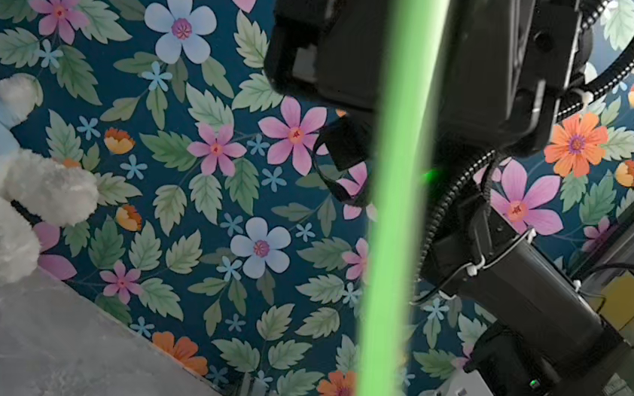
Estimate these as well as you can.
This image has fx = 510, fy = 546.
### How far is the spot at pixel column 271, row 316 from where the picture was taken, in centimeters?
approximately 80.0 cm

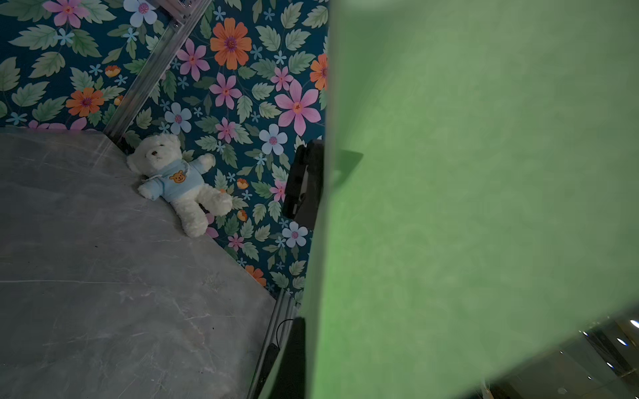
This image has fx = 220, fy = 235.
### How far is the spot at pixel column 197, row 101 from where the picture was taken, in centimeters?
approximately 68.4 cm

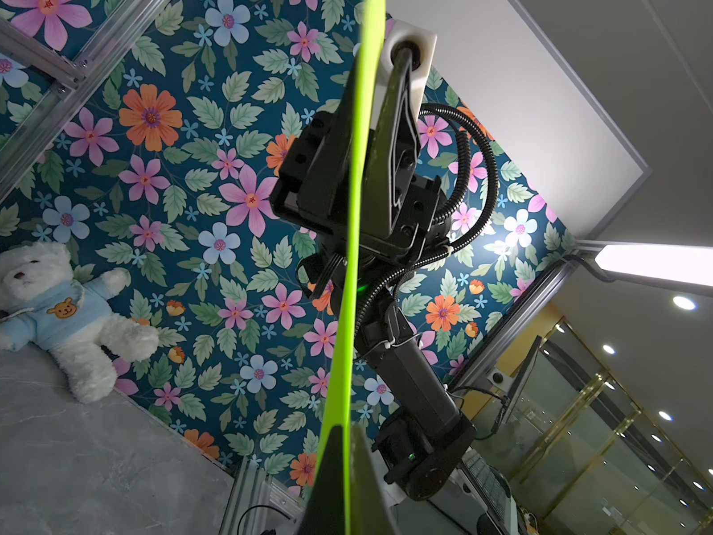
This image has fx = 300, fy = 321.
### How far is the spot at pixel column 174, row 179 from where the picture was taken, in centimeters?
approximately 62.9 cm

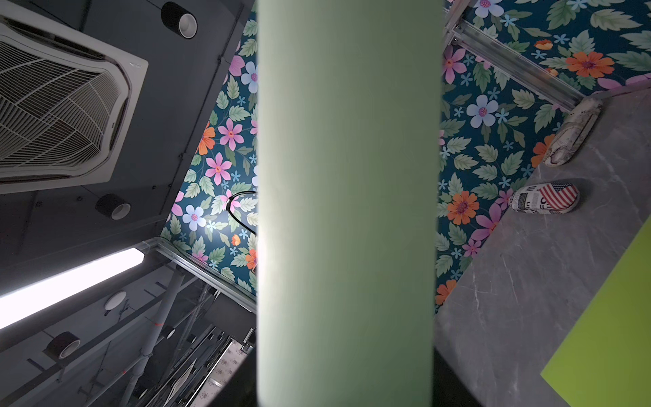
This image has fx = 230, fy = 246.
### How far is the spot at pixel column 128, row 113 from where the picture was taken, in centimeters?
approximately 174.9 cm

